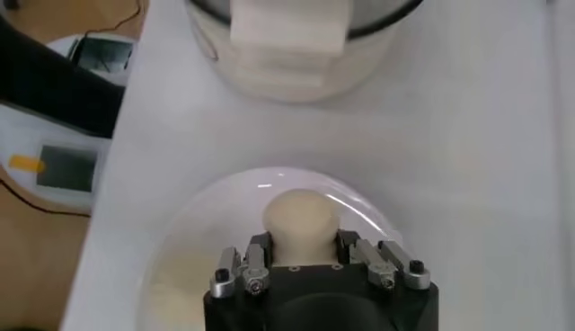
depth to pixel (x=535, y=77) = 444 mm.
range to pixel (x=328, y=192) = 367 mm.
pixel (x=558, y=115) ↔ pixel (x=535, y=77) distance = 65 mm.
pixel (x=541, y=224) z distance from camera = 396 mm.
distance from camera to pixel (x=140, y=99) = 388 mm.
